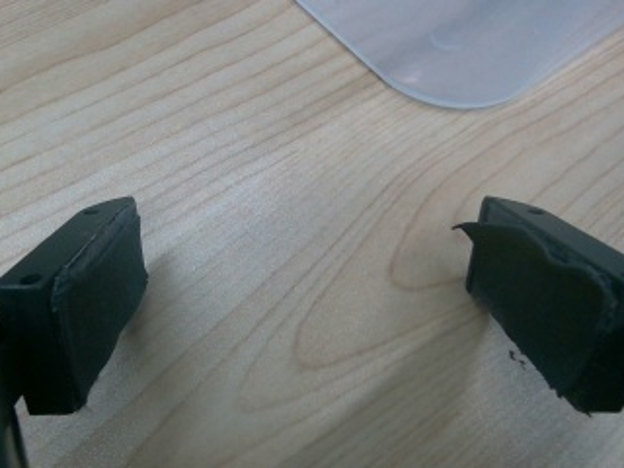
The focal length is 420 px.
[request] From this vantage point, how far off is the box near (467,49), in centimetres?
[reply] The depth is 14.1 centimetres.
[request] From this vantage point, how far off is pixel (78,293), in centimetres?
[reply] The depth is 6.4 centimetres.
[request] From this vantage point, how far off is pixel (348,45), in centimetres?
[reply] The depth is 13.8 centimetres.
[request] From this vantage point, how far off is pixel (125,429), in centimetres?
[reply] The depth is 9.0 centimetres.
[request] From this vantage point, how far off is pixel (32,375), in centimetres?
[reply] The depth is 6.2 centimetres.
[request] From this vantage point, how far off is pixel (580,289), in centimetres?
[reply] The depth is 6.8 centimetres.
